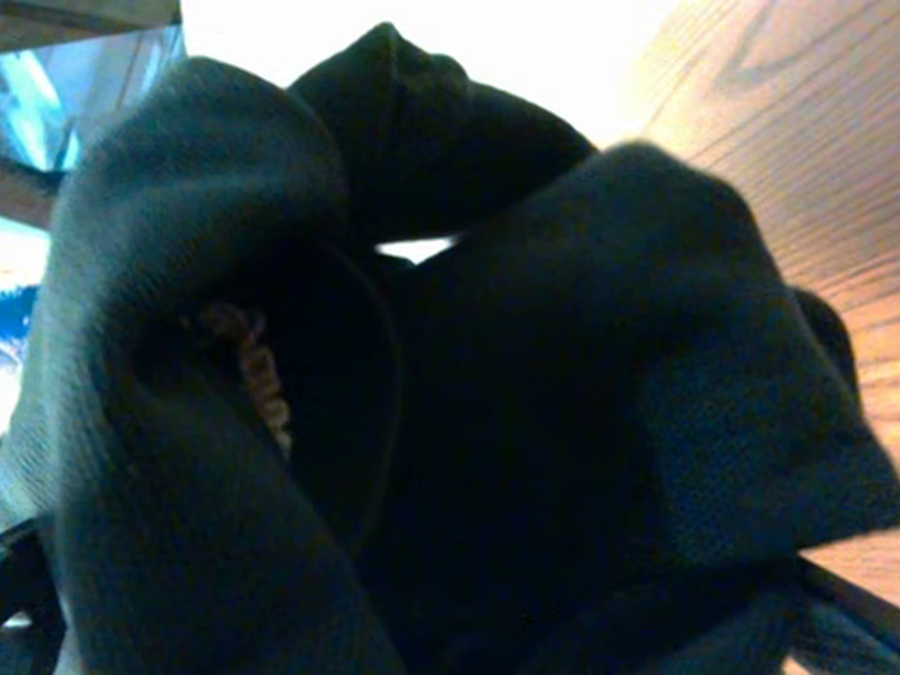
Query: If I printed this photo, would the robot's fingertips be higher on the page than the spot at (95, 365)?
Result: no
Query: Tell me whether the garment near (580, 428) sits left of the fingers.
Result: no
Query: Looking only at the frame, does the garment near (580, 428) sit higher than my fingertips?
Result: yes
